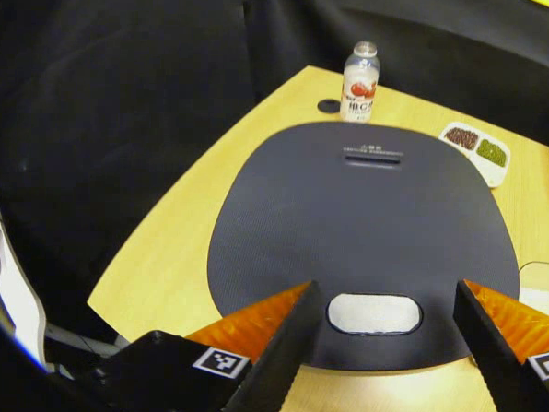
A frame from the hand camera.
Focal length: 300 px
depth at pixel (x=209, y=160):
478 mm
pixel (x=190, y=317) → pixel (x=181, y=298) length:
30 mm
pixel (x=284, y=45) camera depth:
701 mm
straight-line distance pixel (x=297, y=322) to pixel (x=284, y=45):
792 mm
pixel (x=190, y=317) camera distance:
338 mm
pixel (x=181, y=298) camera depth:
353 mm
depth of pixel (x=496, y=379):
69 mm
camera-to-pixel (x=297, y=322) distance:
126 mm
